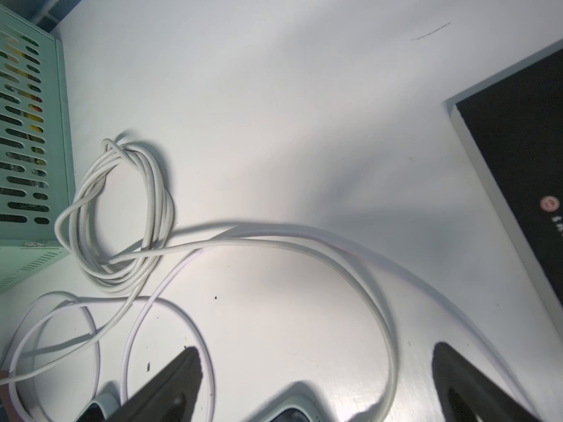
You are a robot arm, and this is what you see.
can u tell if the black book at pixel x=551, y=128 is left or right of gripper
right
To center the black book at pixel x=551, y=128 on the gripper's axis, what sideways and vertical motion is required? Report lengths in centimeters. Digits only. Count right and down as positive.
[11.4, -7.4]
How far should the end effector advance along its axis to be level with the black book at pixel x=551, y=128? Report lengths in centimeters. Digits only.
5.7
